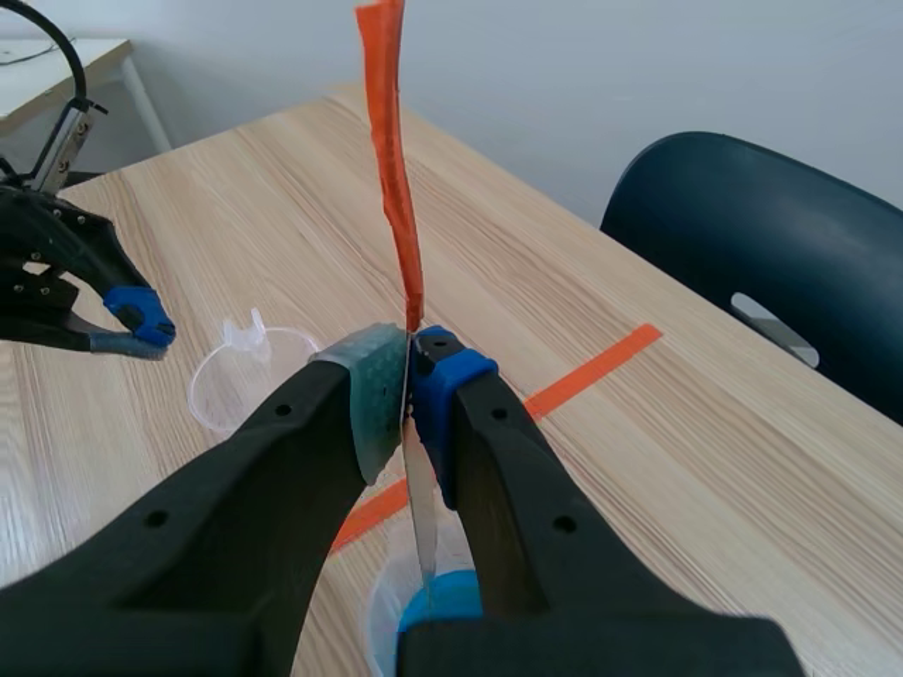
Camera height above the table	15 in.
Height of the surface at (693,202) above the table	1 in.
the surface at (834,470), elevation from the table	0 in.
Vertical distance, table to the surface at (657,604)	12 in.
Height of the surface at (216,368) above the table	3 in.
